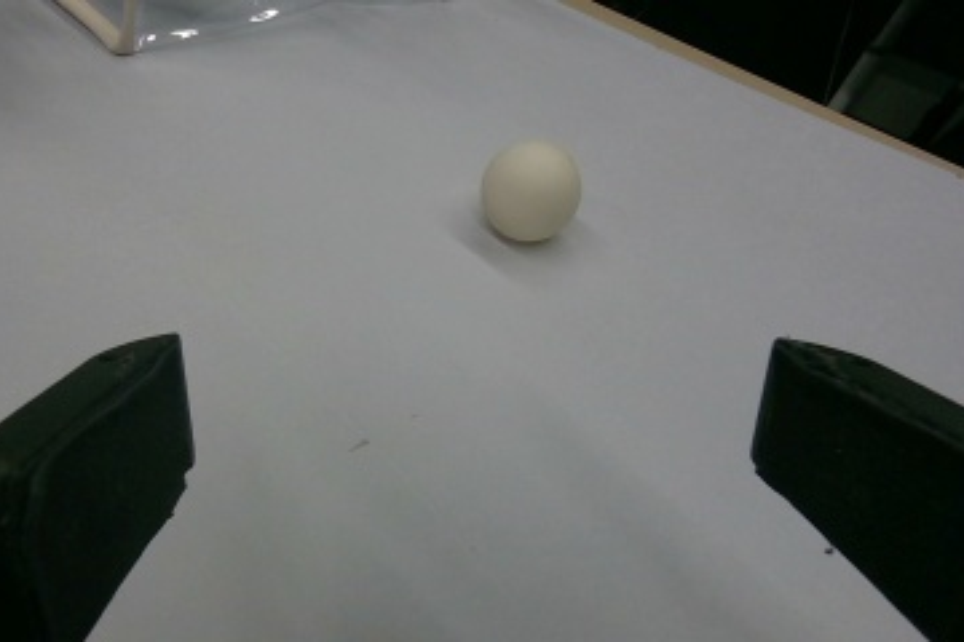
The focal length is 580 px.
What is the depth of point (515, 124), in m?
0.311
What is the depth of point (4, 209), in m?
0.214
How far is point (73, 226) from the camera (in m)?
0.213
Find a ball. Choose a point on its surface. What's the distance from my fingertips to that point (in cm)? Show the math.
Where the fingertips would meet: at (467, 364), depth ~ 11.2 cm
Ball: at (531, 191), depth ~ 22.0 cm
Forward = object depth - fingertip depth = 22.0 - 11.2 = 10.8 cm
Right of the fingertips ~ 3.3 cm
Down from the fingertips ~ -5.8 cm
Total distance = sqrt(forward**2 + right**2 + down**2) = sqrt(10.8**2 + 3.3**2 + (-5.8)**2) = 12.7 cm
